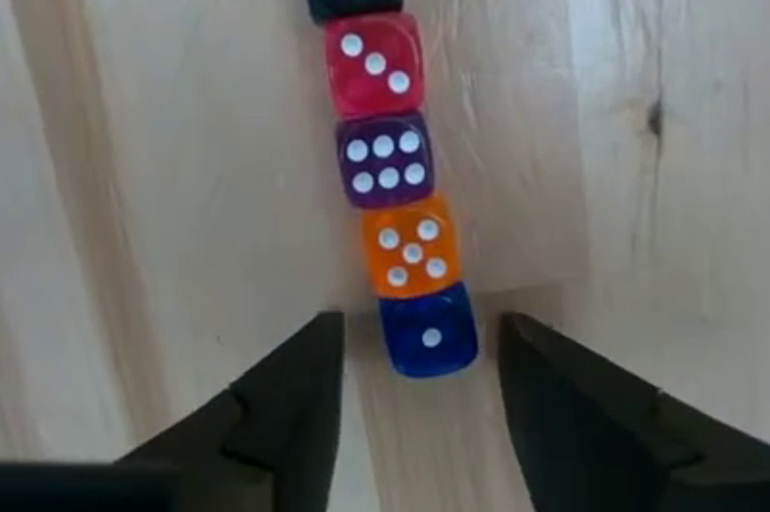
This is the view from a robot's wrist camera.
Prompt: Which way is the orange tiny die located at [408, 231] from the fingertips, left or right, and how far?
Response: Left: 5mm.

Prompt: Give me the range from the camera to the blue end die located at [429, 323].
a. 59mm
b. 97mm
c. 36mm
Response: b.

Prompt: How much up-down offset separates the blue end die located at [429, 323] from the TCP's approach line in the tool frame?
Response: Up: 8mm.

